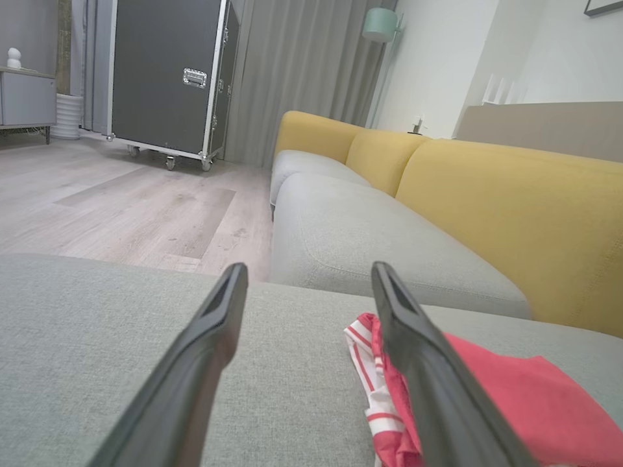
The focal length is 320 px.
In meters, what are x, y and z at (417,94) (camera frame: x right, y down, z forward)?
(0.791, -1.039, 2.402)

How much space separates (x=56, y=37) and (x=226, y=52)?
5.100 ft

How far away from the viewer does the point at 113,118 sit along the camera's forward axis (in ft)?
7.446

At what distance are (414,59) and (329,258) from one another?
255.5cm

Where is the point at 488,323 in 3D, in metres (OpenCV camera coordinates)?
(0.255, 0.131, 0.451)

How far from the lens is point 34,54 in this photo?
7.943ft

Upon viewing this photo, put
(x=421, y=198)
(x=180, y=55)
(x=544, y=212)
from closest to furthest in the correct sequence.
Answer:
(x=544, y=212) < (x=421, y=198) < (x=180, y=55)

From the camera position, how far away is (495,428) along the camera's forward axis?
54 mm

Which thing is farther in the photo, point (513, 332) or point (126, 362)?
point (513, 332)

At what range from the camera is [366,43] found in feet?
11.048

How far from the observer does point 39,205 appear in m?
1.320

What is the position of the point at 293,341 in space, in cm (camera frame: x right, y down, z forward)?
(-1.7, 10.3, 29.6)

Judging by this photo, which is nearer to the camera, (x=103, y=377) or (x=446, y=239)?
(x=103, y=377)

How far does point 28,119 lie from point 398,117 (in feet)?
8.879

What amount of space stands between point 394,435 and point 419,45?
2965 millimetres

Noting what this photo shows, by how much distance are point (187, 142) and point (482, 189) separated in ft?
6.839

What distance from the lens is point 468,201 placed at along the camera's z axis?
1.097m

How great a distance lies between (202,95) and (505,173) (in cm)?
208.2

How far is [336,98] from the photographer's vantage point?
11.474ft

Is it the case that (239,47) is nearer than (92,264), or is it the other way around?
(92,264)

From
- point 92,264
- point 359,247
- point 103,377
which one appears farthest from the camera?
point 359,247

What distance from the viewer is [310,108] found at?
3495mm

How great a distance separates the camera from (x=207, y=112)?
2.345m
